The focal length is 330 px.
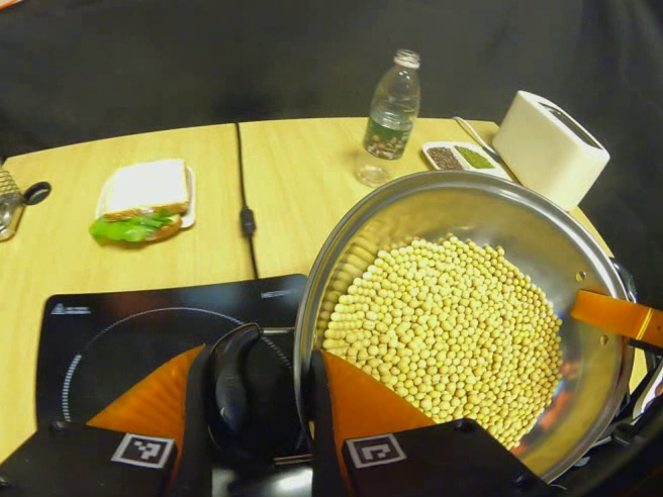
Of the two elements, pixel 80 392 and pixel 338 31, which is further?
pixel 338 31

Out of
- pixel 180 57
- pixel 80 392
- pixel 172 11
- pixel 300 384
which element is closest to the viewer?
pixel 300 384

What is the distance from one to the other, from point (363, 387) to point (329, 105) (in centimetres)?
63.9

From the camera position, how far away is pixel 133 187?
360 millimetres

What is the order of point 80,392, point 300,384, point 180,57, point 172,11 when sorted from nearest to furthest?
point 300,384 → point 80,392 → point 172,11 → point 180,57

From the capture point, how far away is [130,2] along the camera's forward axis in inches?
11.47

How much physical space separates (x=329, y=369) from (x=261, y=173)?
41.5cm

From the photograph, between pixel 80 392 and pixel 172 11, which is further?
pixel 172 11

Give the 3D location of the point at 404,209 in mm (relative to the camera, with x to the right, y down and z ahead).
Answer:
(53, -30, 227)

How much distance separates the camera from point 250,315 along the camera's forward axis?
28.3 centimetres

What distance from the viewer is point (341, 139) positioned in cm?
58.1

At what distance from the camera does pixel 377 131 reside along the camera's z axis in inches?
16.72

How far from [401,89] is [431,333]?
13.30 inches

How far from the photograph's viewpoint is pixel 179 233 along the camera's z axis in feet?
1.252

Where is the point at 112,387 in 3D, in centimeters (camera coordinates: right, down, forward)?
(-17.3, 14.2, 20.4)

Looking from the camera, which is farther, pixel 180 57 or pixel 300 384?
pixel 180 57

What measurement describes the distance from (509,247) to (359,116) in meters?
0.522

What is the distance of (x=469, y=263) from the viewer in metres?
0.265

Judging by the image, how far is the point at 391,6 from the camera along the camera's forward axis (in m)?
0.431

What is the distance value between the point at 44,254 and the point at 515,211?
54.6cm

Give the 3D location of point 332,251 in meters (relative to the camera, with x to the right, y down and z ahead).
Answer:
(0.000, 0.002, 0.175)

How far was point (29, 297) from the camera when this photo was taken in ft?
0.873

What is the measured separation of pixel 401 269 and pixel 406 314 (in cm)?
4.0
